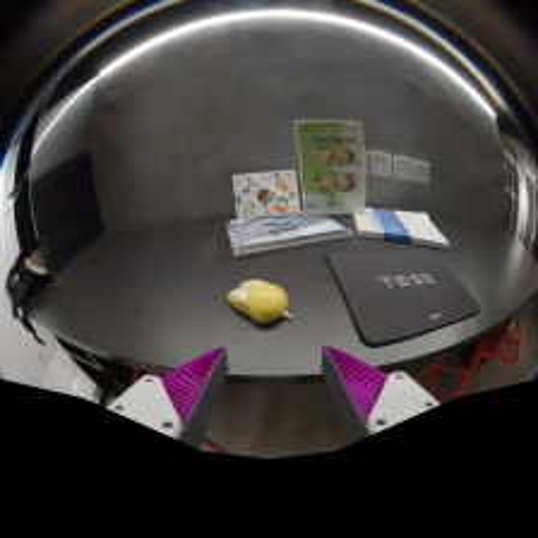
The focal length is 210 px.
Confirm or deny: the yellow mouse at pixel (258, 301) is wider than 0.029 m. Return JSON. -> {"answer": true}
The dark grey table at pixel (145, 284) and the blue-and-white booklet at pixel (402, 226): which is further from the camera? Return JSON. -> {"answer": "blue-and-white booklet"}
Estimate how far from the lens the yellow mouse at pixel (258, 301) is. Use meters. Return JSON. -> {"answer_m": 0.280}
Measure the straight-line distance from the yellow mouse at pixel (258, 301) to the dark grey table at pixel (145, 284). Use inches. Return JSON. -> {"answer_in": 10.5}
